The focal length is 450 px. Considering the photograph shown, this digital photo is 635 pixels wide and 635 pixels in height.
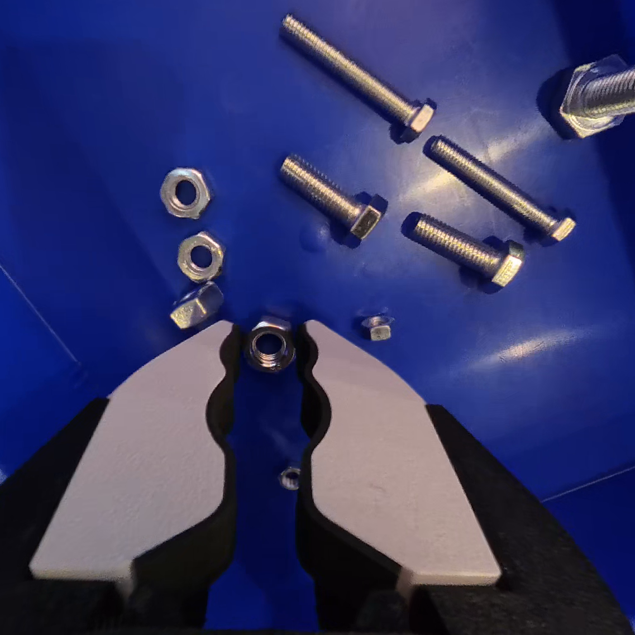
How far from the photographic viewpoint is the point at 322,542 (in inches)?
2.68

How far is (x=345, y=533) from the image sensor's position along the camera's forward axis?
0.218 feet

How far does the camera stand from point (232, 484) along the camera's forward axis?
7.3 cm

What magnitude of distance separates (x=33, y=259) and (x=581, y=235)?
0.168 meters

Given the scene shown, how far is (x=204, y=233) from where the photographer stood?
135 mm

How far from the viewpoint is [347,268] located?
0.144 meters

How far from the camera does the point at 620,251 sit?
0.147 meters

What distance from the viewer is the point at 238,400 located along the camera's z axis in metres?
0.156

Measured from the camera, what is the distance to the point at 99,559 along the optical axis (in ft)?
0.192

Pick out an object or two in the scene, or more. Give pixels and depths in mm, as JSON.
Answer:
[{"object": "blue bin", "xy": [27, 51], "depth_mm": 120}, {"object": "thick bolt", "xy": [612, 98], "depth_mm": 117}, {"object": "steel nut", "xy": [270, 348], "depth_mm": 142}]

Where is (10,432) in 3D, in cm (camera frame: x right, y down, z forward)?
(-8.4, 3.2, 11.2)

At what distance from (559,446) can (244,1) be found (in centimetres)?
17.2

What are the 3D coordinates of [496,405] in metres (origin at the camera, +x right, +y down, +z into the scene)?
(0.061, 0.032, 0.162)
